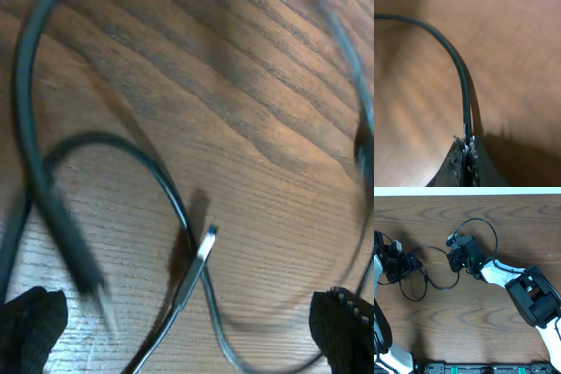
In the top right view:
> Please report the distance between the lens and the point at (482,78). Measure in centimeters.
Estimated at 11.3 cm.
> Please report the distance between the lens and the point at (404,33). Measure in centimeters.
Estimated at 15.0 cm.
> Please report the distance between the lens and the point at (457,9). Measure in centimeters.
Estimated at 14.3 cm.
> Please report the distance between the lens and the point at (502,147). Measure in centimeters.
Estimated at 9.4 cm.
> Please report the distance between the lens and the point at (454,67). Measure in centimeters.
Estimated at 12.2 cm.
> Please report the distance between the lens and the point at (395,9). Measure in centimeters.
Estimated at 16.8 cm.
